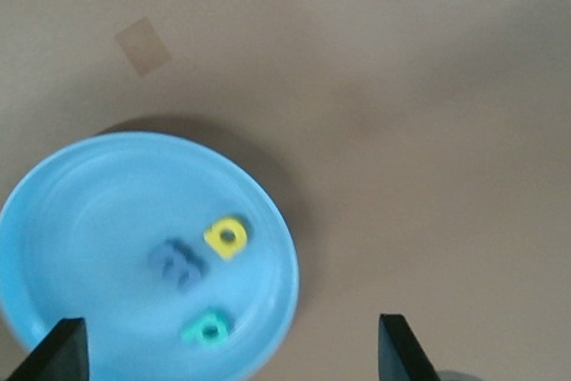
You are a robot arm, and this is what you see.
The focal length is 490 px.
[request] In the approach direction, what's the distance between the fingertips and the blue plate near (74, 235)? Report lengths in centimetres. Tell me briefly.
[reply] Around 16.6 centimeters forward.
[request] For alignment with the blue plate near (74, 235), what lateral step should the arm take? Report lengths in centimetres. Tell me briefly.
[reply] Close to 12.0 centimeters to the left.
